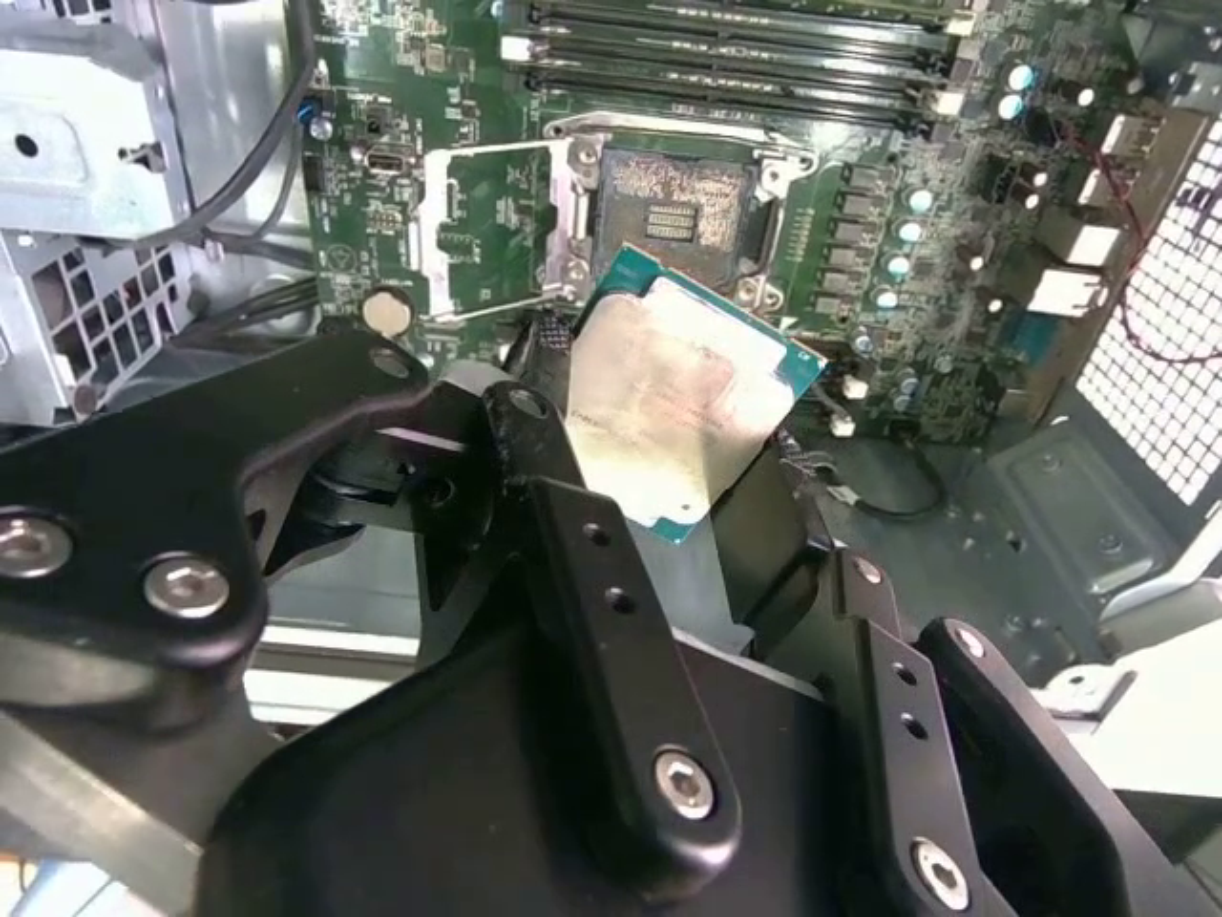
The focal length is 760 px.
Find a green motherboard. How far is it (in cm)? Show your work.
Position in the image: (850, 167)
Endpoints: (312, 221), (1089, 221)
Span in pixels = 1089 - 312 = 777 px
Physical span ~ 29.2 cm
Distance from the camera = focal length * physical span / span in pixels = 760 * 29.2 / 777 = 28.6 cm
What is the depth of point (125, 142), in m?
0.206
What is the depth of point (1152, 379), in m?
0.254
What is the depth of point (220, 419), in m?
0.079
